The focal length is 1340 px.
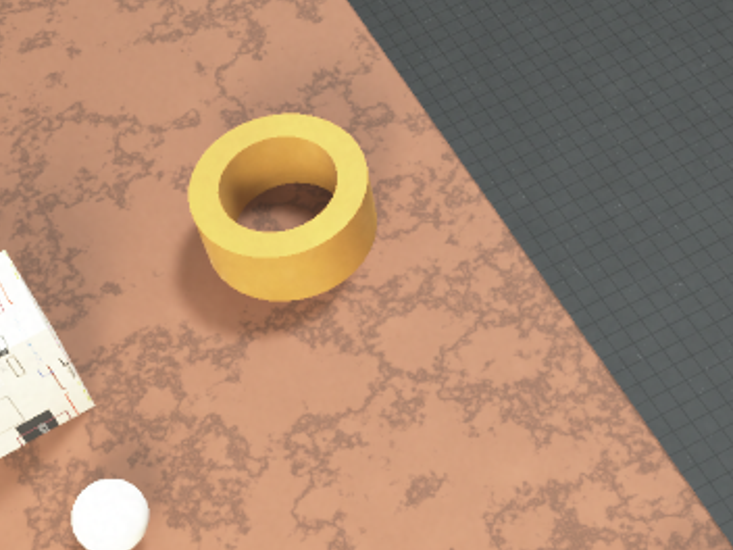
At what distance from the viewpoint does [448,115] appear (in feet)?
6.68

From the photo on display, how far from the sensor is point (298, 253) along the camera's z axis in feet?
2.65

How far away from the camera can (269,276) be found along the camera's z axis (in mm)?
825

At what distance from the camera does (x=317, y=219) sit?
0.82 m
